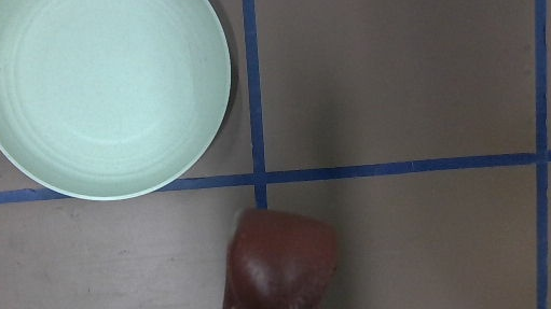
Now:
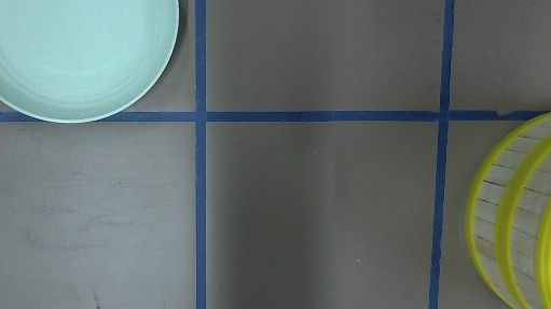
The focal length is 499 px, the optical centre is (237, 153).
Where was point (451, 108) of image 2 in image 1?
[549, 147]
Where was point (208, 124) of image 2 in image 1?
[269, 186]
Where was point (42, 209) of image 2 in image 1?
[87, 295]
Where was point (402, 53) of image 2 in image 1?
[488, 88]
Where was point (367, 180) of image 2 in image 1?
[456, 237]
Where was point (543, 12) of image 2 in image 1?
out of view
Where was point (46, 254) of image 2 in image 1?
out of view
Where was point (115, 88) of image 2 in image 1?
[162, 154]
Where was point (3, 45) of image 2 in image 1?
[33, 115]
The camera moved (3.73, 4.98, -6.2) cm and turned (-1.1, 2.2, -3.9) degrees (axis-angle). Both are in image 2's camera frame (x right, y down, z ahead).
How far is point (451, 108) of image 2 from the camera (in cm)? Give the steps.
In image 1: (549, 147)
Lens distortion: small
With the camera's turn undone = (549, 147) rotated by (1.1, -2.2, 3.9) degrees = (523, 158)
Parallax in x = 523 - 451 = 72 px
Pixels from centre = 523 - 237 = 286 px
Depth = (focal length * move right - pixels from centre * move ahead) / parallax = (499 * 3.73 - 286 * (-6.2)) / 72 = (1861.27 - (-1773.2)) / 72 = 3634.47 / 72 = 50.5 cm
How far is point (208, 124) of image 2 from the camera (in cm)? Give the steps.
In image 1: (269, 186)
Lens distortion: small
With the camera's turn undone = (269, 186) rotated by (1.1, -2.2, 3.9) degrees = (248, 178)
Parallax in y = 178 - 124 = 54 px
Pixels from centre = 178 - 153 = 25 px
Depth = (focal length * move down - pixels from centre * move ahead) / parallax = (499 * 4.98 - 25 * (-6.2)) / 54 = (2485.02 - (-155)) / 54 = 2640.02 / 54 = 48.9 cm
